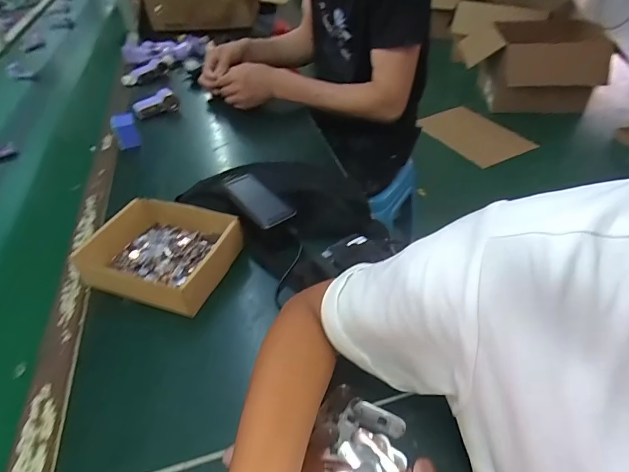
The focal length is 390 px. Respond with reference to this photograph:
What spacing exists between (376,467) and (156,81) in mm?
1074

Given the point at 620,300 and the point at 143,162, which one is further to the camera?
the point at 143,162

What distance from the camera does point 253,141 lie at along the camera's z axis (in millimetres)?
891

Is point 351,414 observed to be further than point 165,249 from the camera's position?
No

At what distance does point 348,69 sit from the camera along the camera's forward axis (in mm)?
1049

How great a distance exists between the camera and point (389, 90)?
2.911 feet

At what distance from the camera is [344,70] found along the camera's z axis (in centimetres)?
106.0

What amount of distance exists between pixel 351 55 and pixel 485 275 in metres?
0.885

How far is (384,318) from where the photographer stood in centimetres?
29.7

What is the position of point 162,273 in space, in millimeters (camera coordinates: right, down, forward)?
(-197, 49, 512)

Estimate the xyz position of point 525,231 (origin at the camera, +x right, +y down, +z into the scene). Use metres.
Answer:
(0.113, -0.002, 0.206)

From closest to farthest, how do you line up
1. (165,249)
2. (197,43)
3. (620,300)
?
(620,300), (165,249), (197,43)

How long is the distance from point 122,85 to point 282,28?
62.45 inches

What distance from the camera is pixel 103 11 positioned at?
1772 millimetres

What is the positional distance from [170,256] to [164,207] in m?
0.076

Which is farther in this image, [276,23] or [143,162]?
[276,23]

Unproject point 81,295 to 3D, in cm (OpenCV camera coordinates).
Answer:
(-29.5, 7.6, 50.2)

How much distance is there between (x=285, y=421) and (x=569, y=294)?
206mm

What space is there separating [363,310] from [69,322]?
14.64 inches

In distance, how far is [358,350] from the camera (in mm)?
335

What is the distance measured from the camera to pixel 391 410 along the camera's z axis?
0.371 metres

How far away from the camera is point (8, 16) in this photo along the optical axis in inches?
70.35

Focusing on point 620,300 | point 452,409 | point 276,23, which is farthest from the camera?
point 276,23
